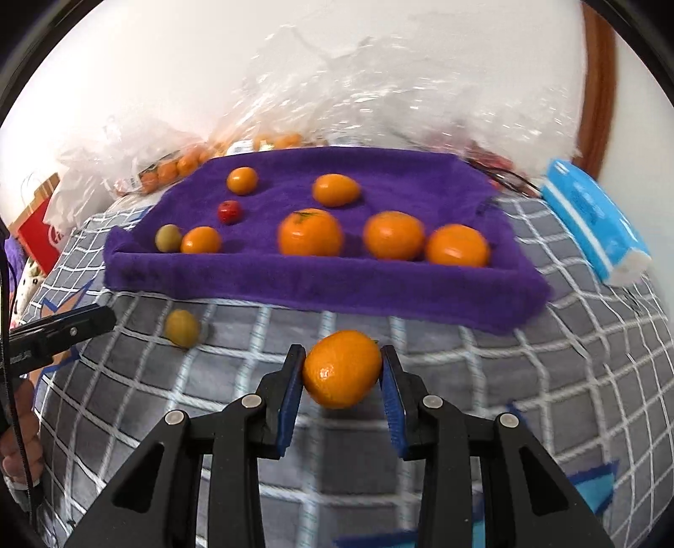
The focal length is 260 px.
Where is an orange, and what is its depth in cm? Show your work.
Location: (342, 366)
Endpoints: (312, 348), (370, 389)
Span in the image = √((370 − 312)² + (389 − 348)²) = 71 px
Actual span ≈ 2.9 cm
Distance = focal length × actual span ÷ span in the image = 260 × 2.9 ÷ 71 = 10.6 cm
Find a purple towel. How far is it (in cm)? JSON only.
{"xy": [438, 189], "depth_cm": 25.6}
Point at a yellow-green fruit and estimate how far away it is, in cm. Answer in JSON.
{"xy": [181, 326], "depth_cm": 14.0}
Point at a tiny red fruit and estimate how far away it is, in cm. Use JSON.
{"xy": [230, 212], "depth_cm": 22.4}
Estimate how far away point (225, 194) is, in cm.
27.2
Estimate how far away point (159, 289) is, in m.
0.172
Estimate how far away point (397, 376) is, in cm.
9.1
